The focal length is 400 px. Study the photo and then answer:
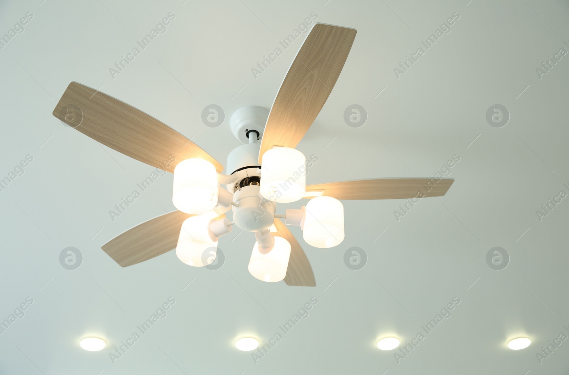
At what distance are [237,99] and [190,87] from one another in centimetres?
16

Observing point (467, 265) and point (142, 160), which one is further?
point (467, 265)

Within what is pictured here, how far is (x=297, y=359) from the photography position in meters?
2.48

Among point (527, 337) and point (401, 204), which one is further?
point (527, 337)

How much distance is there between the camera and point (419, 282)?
82.0 inches

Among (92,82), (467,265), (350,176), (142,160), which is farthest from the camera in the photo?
(467,265)

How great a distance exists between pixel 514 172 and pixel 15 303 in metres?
2.44

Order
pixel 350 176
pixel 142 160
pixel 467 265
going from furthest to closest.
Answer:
pixel 467 265 → pixel 350 176 → pixel 142 160

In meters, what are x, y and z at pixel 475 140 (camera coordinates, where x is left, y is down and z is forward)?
(-0.71, -0.18, 1.50)

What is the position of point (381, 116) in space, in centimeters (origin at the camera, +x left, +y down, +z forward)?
(-34, -25, 142)

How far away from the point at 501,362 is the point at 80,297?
2.57 meters

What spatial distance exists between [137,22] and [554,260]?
2107mm

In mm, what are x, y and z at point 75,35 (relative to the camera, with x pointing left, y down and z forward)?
(633, -459, 1219)

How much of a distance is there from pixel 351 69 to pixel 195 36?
498 mm

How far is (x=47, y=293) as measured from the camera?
202 cm

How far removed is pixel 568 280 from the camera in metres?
2.07

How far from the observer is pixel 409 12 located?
1207 millimetres

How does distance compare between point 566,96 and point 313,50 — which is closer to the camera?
point 313,50

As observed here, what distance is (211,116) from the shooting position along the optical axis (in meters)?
1.39

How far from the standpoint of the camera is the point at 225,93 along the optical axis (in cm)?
134

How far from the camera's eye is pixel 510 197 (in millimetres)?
1696

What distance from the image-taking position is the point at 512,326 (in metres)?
2.34

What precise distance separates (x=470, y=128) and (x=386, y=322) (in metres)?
1.28
